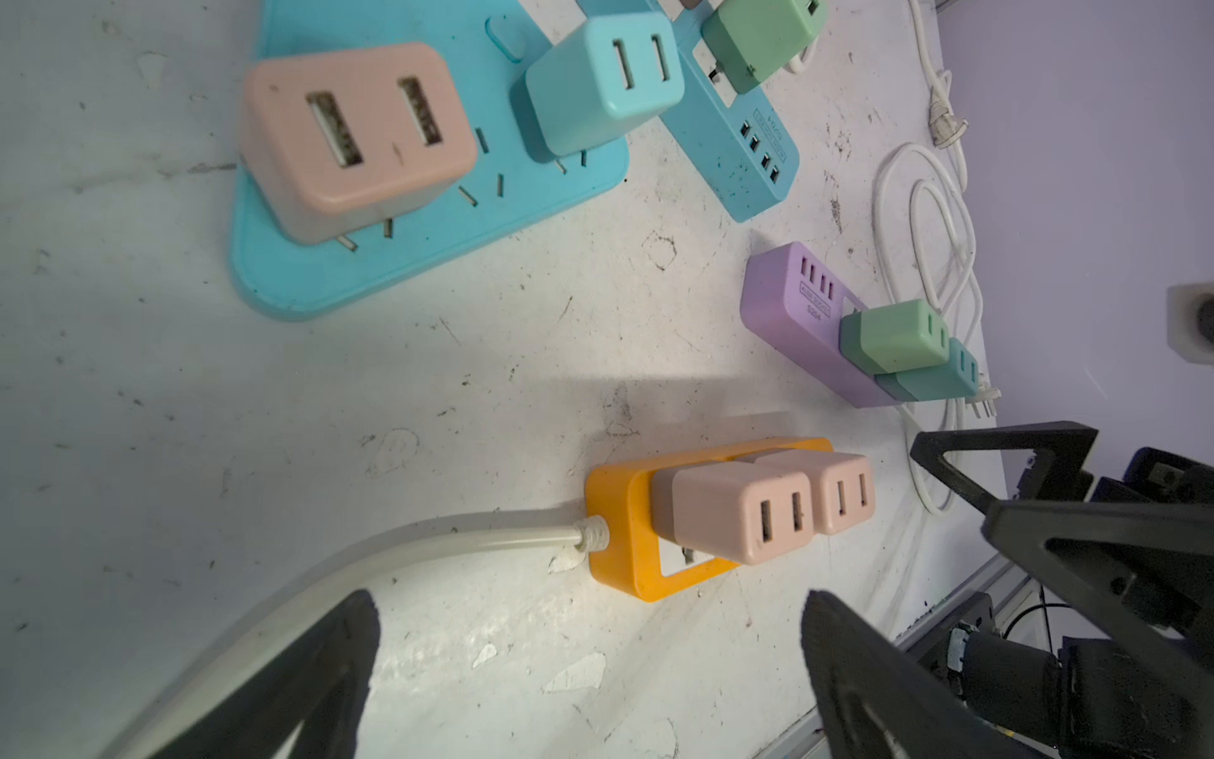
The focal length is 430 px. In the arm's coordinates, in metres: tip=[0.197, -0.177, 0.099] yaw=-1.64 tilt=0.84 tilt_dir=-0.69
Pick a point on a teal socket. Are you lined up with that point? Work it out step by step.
Teal socket: at (950, 381)
Spot straight below the gripper: (473, 554)
Offset right in the image: about 0.275 m
Offset up in the image: about 0.077 m
Image right, in the arm's axes = (cos(yaw), sin(yaw)) = (cos(-1.64), sin(-1.64)) = (-0.069, -0.998)
Image up, in the arm's axes = (-sin(yaw), cos(yaw)) = (0.998, -0.069)
Move = offset right * image right + offset up * image up = 0.275 * (-0.069, -0.998) + 0.077 * (0.998, -0.069) = (0.058, -0.280) m
Goal = tip + move = (0.197, -0.177) + (0.058, -0.280) = (0.255, -0.457) m
Length of the move = sqrt(0.058^2 + (-0.280)^2) = 0.286 m
Lined up (within 0.02 m)? 0.286 >= 0.02, so no
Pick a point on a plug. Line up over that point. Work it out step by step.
Plug: at (604, 80)
Spot straight below the gripper: (473, 554)
Offset right in the image: about 0.006 m
Offset up in the image: about 0.134 m
Image right, in the arm's axes = (cos(yaw), sin(yaw)) = (cos(-1.64), sin(-1.64)) = (-0.069, -0.998)
Image up, in the arm's axes = (-sin(yaw), cos(yaw)) = (0.998, -0.069)
Move = offset right * image right + offset up * image up = 0.006 * (-0.069, -0.998) + 0.134 * (0.998, -0.069) = (0.133, -0.015) m
Goal = tip + move = (0.197, -0.177) + (0.133, -0.015) = (0.330, -0.192) m
Length of the move = sqrt(0.133^2 + (-0.015)^2) = 0.134 m
Lined up before moving (within 0.02 m)? 0.134 >= 0.02, so no
